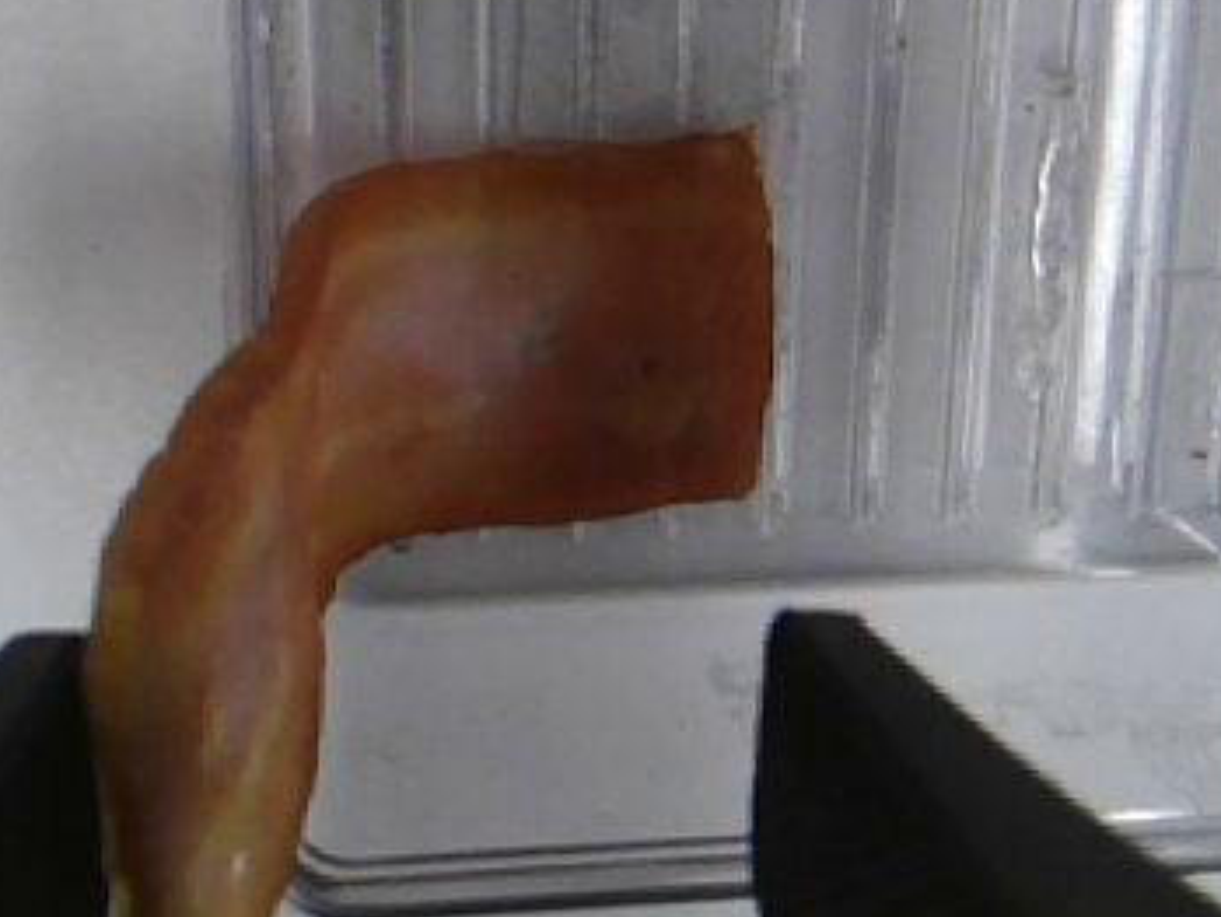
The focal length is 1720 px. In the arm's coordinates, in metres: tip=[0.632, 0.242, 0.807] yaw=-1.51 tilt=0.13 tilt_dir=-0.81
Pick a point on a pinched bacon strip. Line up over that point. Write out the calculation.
Pinched bacon strip: at (512, 334)
Going straight down, the gripper lands at: (347, 422)
Offset right in the picture ~ 0.018 m
Offset up in the picture ~ 0.007 m
Picture right, in the arm's axes = (cos(yaw), sin(yaw)) = (cos(-1.51), sin(-1.51)) = (0.061, -0.998)
Picture up, in the arm's axes = (-sin(yaw), cos(yaw)) = (0.998, 0.061)
Move = offset right * picture right + offset up * picture up = 0.018 * (0.061, -0.998) + 0.007 * (0.998, 0.061) = (0.008, -0.018) m
New position = tip + move = (0.632, 0.242) + (0.008, -0.018) = (0.640, 0.224) m
Length of the move = sqrt(0.008**2 + (-0.018)**2) = 0.01970 m
Lined up before moving (within 0.02 m)? 0.01970 < 0.02, so yes
